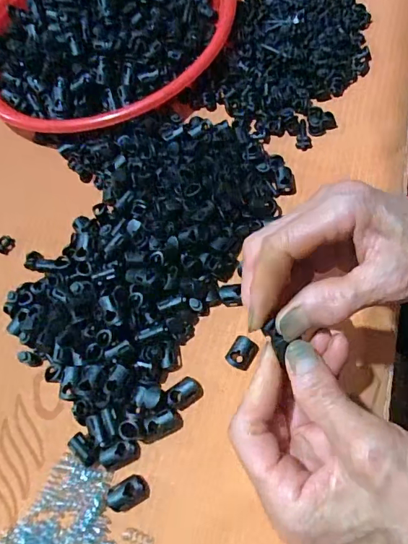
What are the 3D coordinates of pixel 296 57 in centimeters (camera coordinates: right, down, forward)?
(8.0, -18.5, 35.3)

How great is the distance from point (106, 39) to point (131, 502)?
0.359 meters

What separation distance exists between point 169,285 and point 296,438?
125 millimetres

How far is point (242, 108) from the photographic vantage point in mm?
356

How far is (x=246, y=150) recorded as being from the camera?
0.332m

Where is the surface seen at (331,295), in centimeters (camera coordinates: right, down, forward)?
(6.2, 1.1, 20.5)

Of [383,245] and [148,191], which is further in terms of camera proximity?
[148,191]

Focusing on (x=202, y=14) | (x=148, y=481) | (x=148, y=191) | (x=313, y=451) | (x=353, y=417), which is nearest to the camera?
(x=353, y=417)

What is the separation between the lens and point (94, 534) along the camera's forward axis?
268 millimetres

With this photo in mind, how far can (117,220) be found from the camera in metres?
0.336

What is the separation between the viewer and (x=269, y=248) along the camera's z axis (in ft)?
0.695

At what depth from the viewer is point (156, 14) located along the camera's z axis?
15.63 inches

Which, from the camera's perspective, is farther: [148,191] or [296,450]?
[148,191]

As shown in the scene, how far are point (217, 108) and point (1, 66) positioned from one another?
0.677 feet

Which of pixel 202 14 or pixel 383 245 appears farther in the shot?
pixel 202 14

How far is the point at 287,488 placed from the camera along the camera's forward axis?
19.4 cm

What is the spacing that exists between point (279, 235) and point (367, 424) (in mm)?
93

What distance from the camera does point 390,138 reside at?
334 mm

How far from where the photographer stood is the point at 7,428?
0.313 m

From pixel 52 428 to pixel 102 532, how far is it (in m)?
0.072

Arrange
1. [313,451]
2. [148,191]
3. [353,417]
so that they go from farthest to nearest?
[148,191] → [313,451] → [353,417]

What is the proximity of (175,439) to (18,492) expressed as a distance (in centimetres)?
10.2

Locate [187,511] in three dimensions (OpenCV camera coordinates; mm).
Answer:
(-8, 137, 263)
